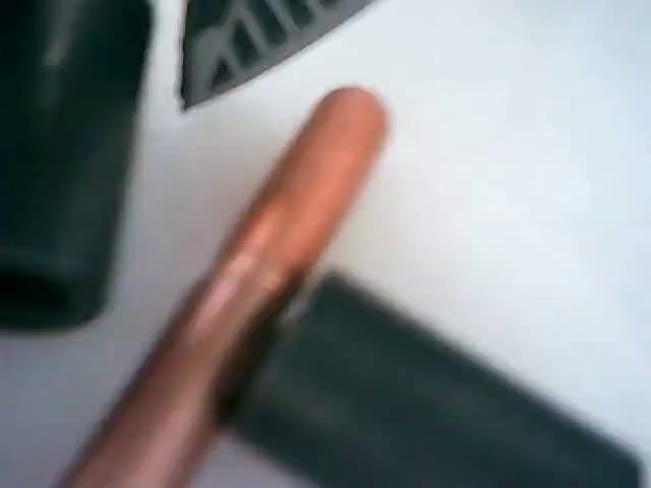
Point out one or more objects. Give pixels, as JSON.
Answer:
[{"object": "black cylindrical sleeve", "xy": [426, 398]}]

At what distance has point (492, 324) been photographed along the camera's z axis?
0.162m

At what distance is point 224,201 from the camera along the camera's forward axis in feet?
0.485

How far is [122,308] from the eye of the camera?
0.536ft

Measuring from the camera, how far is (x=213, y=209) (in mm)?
149
